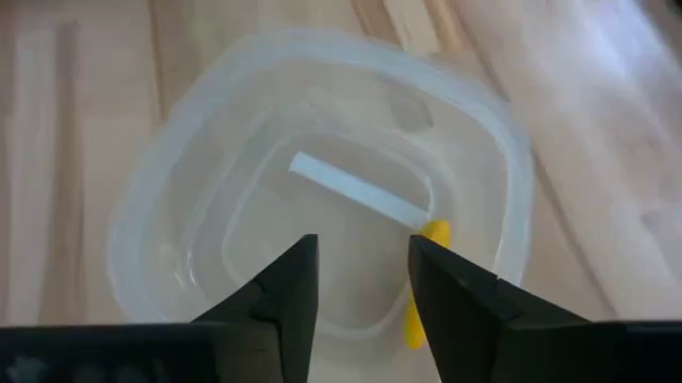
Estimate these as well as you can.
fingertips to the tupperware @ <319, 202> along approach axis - 3.4 in
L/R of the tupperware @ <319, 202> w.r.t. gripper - left
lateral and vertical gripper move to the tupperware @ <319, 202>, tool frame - 0.9 in to the left, then 0.8 in down
